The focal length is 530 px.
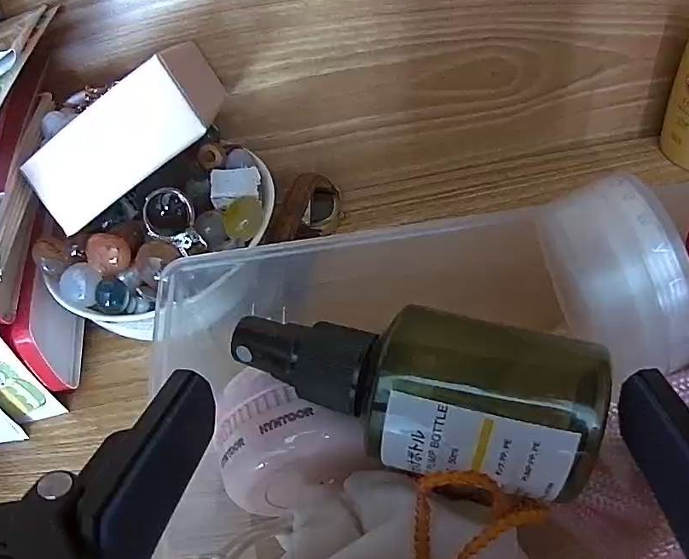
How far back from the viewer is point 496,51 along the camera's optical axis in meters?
0.252

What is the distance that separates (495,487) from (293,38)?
0.684ft

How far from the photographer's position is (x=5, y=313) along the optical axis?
0.170 metres

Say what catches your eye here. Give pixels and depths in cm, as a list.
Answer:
- slick bottle (468, 403): 10.6 cm

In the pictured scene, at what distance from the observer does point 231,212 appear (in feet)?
0.672

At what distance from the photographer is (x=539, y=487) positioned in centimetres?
10.4

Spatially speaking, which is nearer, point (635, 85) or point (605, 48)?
point (605, 48)

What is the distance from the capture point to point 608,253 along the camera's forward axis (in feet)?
0.393

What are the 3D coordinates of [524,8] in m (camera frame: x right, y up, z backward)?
(0.092, 0.141, -0.236)

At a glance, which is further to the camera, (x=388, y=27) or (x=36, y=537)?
(x=388, y=27)

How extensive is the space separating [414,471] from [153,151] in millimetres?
135

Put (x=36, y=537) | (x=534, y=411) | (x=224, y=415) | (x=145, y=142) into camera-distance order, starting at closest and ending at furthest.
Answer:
(x=36, y=537) < (x=534, y=411) < (x=224, y=415) < (x=145, y=142)

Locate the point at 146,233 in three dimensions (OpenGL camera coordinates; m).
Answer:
(-0.078, 0.017, -0.193)

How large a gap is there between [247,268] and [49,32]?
0.505 ft

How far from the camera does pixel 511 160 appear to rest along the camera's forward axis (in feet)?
1.001

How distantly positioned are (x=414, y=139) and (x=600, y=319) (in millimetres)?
188

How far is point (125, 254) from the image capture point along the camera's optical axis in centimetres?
18.5

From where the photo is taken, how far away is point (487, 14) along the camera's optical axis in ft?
0.771
